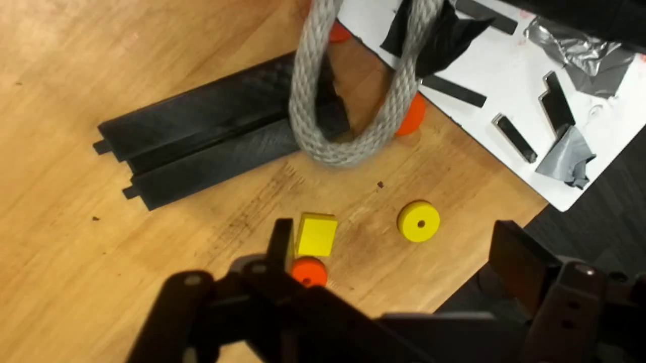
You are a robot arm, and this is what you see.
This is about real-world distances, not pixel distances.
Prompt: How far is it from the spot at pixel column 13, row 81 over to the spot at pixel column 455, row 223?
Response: 34.0 centimeters

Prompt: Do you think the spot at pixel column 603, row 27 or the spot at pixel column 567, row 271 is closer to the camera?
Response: the spot at pixel column 567, row 271

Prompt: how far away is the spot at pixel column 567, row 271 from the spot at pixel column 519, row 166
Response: 23.3 centimeters

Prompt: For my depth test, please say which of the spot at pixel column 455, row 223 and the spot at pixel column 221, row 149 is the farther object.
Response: the spot at pixel column 455, row 223

